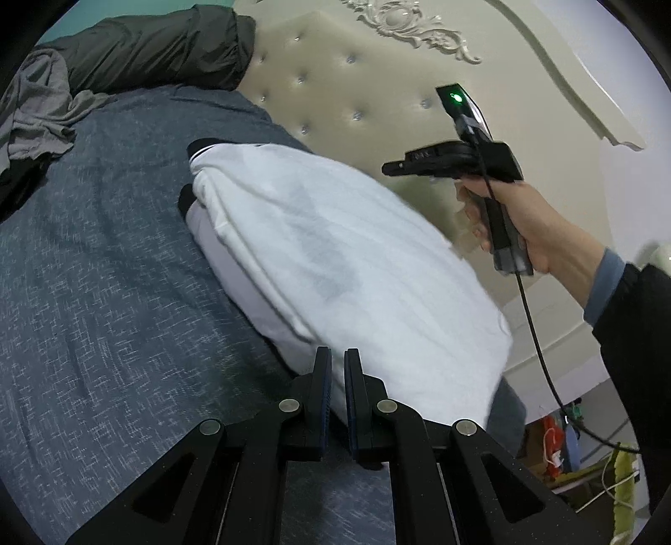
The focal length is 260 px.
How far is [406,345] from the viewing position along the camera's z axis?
15.2 centimetres

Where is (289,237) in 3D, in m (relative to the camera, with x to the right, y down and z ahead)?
(-0.035, -0.037, 0.182)

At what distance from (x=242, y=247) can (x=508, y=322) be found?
0.451m

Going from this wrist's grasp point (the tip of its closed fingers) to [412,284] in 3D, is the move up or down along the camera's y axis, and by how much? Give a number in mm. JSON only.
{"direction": "up", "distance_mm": 38}

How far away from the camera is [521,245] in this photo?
213mm

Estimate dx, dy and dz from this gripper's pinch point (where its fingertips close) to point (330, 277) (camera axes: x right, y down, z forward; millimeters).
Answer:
(-5, -42, 36)

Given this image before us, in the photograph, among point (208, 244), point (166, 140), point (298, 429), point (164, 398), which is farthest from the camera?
point (166, 140)

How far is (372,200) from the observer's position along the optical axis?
25.7cm

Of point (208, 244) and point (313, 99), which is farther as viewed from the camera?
point (313, 99)

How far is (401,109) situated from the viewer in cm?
37.1

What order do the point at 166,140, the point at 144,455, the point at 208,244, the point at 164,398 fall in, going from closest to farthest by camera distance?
1. the point at 144,455
2. the point at 164,398
3. the point at 208,244
4. the point at 166,140

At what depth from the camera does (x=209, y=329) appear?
21.7 centimetres

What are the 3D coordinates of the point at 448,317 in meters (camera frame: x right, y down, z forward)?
(0.084, 0.022, 0.188)

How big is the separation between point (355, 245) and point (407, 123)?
336 millimetres

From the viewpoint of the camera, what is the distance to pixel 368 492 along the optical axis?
7.35 inches

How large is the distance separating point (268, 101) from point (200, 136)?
0.245m

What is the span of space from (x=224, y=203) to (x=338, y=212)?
3.93 inches

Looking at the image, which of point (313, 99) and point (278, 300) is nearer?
point (278, 300)

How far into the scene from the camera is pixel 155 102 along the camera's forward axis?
1.240ft

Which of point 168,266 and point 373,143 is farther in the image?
point 373,143

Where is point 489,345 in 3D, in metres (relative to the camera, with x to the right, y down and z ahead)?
(0.133, 0.050, 0.198)

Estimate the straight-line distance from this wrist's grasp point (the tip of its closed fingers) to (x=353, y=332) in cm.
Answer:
2.2

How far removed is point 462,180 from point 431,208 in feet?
0.557

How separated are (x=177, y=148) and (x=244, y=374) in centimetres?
40.1

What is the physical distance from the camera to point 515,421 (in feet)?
1.102

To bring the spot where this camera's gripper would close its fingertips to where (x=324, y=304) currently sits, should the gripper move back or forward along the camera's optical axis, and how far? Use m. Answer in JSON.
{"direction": "forward", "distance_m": 0.027}

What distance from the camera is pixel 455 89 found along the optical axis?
0.198 meters
